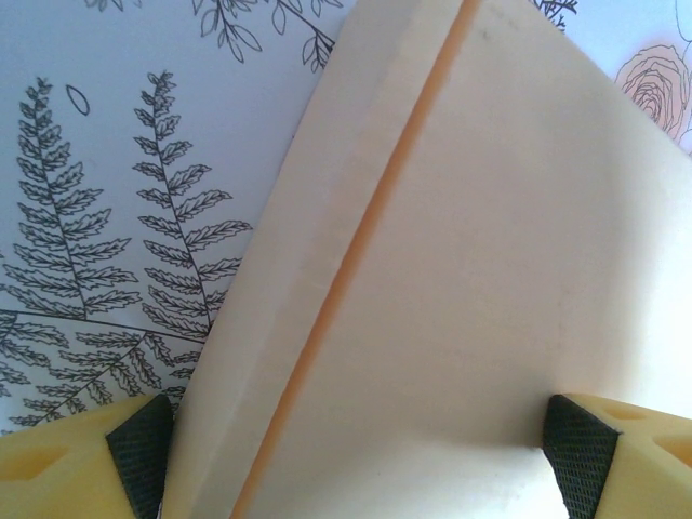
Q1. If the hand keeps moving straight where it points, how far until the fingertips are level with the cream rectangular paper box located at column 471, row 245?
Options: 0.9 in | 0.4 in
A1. 0.4 in

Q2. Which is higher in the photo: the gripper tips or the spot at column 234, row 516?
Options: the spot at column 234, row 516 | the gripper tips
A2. the gripper tips

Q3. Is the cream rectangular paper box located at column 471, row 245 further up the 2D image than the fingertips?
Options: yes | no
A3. yes

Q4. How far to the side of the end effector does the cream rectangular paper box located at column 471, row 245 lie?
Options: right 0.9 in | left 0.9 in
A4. right 0.9 in

